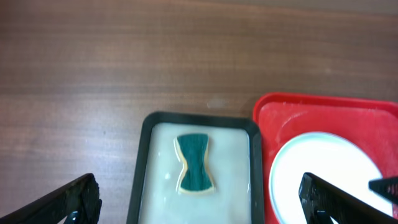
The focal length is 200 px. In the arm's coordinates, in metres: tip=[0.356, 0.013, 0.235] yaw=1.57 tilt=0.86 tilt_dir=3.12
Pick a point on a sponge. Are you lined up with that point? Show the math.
Sponge: at (194, 163)
Going straight down, the gripper lands at: (194, 193)
Gap right in the image ≈ -0.001 m
Gap up in the image ≈ 0.043 m
Image right, in the arm's axes = (cos(yaw), sin(yaw)) = (cos(1.57), sin(1.57)) = (0.001, 1.000)
Image up, in the arm's axes = (-sin(yaw), cos(yaw)) = (-1.000, 0.001)
Move = gap right · image right + gap up · image up = -0.001 · (0.001, 1.000) + 0.043 · (-1.000, 0.001) = (-0.043, -0.001) m
Goal = tip + move = (0.356, 0.013) + (-0.043, -0.001) = (0.313, 0.012) m
Length of the move = √((-0.043)² + (-0.001)²) = 0.043 m
Lined up (within 0.02 m)? 0.043 ≥ 0.02, so no
